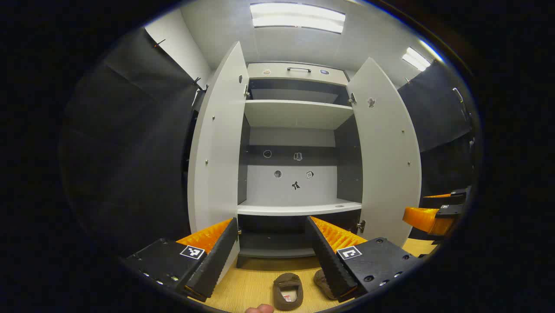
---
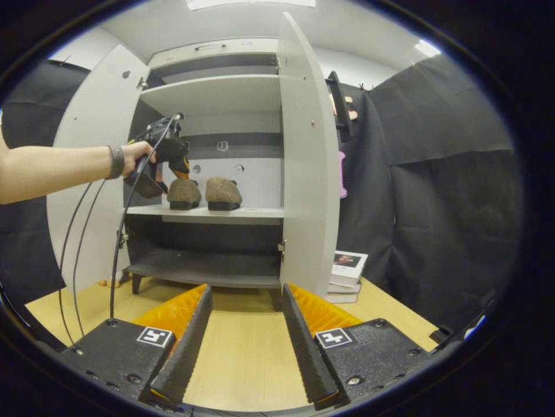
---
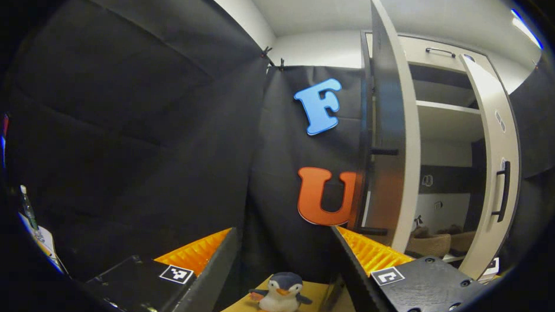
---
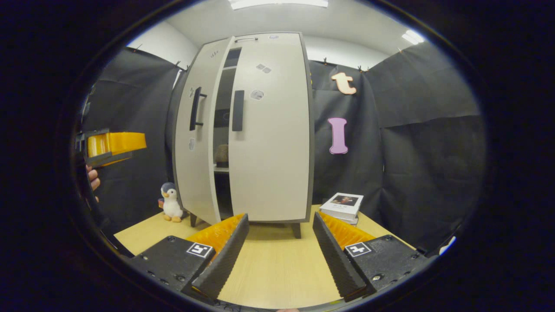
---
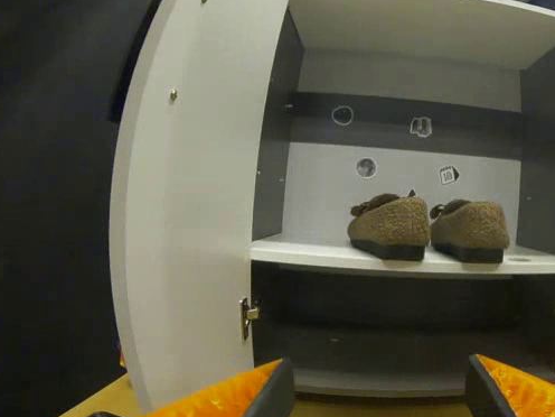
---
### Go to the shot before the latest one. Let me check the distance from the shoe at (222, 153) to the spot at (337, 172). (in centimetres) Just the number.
82.5

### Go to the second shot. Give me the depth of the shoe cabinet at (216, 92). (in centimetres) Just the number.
49.3

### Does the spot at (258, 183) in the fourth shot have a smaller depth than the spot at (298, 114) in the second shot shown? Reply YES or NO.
NO.

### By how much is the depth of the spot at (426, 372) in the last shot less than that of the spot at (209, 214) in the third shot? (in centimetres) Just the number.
28.2

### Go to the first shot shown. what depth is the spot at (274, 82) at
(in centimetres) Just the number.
56.7

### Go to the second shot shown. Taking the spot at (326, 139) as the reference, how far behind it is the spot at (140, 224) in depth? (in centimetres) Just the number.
30.7

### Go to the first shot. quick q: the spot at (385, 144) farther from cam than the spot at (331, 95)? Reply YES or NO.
NO.

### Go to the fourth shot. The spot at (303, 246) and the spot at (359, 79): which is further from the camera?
spot at (359, 79)

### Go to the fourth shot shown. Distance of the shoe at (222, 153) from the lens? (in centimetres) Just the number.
43.5

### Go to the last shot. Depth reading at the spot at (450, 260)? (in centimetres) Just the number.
41.7

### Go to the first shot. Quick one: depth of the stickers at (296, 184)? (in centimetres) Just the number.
70.4

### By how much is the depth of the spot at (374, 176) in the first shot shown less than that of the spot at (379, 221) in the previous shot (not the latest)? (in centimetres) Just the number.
49.3

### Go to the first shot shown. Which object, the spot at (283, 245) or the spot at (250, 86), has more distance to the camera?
spot at (250, 86)

